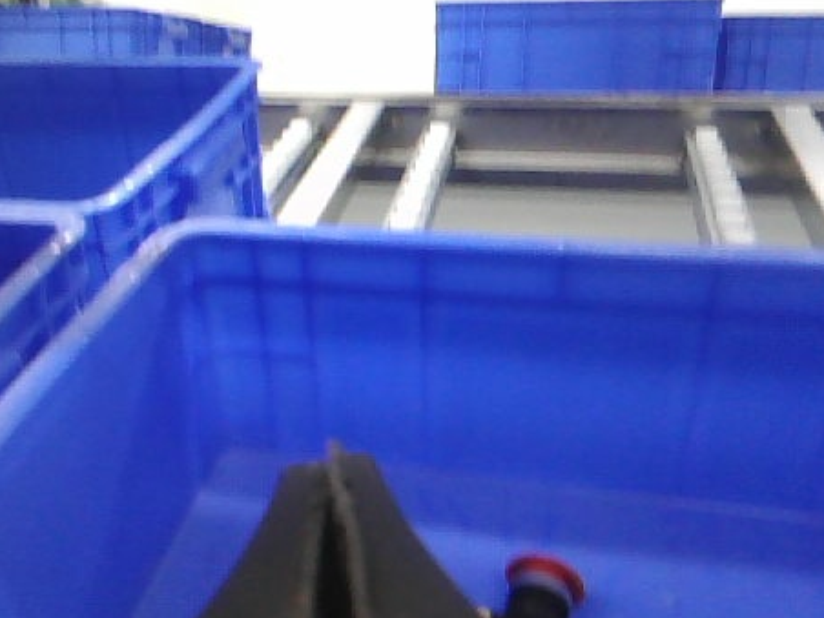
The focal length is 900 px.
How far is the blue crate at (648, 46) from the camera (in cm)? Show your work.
Real size: about 41.9 cm
Edge pixels: (436, 45), (715, 45)
Size in pixels = 715 - 436 = 279 px
Distance = focal length * real size / size in pixels = 900 * 41.9 / 279 = 135.2 cm
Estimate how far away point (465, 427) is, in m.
0.512
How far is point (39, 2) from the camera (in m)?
2.139
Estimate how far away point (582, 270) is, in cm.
44.5
